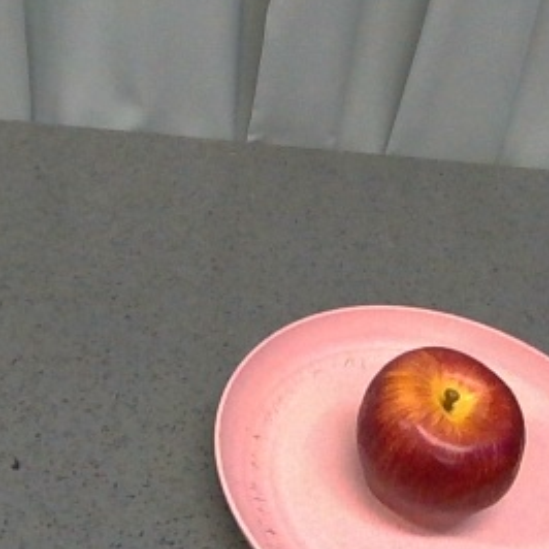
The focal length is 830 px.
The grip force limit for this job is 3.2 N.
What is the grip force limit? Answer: The grip force limit is 3.2 N.
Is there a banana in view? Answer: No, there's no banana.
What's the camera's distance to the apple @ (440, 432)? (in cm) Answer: 38.2
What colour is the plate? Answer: The plate is pink.
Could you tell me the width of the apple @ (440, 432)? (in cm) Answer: 8.0
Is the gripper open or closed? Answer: Can't tell; the gripper isn't visible.
